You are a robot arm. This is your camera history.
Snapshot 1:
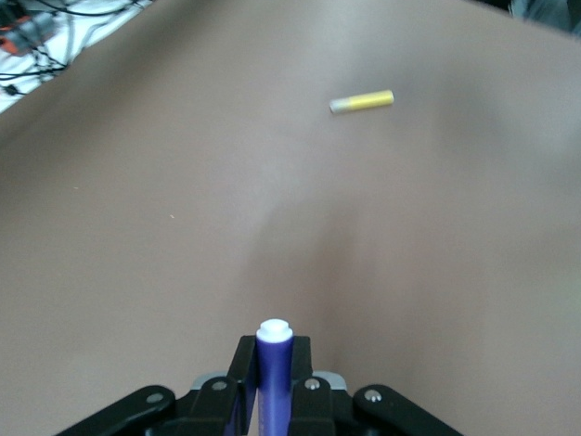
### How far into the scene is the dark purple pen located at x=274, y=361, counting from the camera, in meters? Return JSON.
{"answer_m": 0.144}

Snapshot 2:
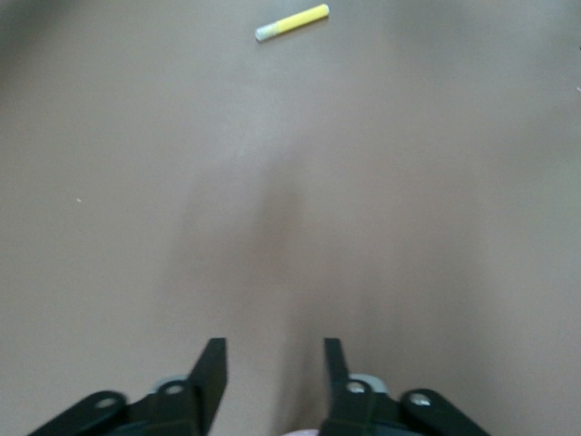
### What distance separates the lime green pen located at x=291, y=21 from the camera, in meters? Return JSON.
{"answer_m": 0.562}

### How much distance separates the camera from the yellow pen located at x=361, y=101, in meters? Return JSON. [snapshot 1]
{"answer_m": 0.670}

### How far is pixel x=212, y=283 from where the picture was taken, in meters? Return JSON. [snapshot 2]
{"answer_m": 0.340}

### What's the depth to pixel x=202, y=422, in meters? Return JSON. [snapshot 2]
{"answer_m": 0.122}

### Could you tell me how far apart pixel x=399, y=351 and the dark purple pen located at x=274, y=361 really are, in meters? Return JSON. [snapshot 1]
{"answer_m": 0.322}

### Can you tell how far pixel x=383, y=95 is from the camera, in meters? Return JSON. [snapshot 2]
{"answer_m": 0.485}

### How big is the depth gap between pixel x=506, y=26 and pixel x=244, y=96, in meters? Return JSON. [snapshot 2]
{"answer_m": 0.100}

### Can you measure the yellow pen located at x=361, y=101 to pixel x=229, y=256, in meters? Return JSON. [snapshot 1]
{"answer_m": 0.403}

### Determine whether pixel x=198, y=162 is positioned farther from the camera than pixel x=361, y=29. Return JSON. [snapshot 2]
{"answer": false}

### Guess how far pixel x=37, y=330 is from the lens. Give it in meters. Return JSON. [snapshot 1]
{"answer_m": 0.372}

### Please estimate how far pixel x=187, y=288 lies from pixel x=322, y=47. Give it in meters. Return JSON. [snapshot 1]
{"answer_m": 0.582}

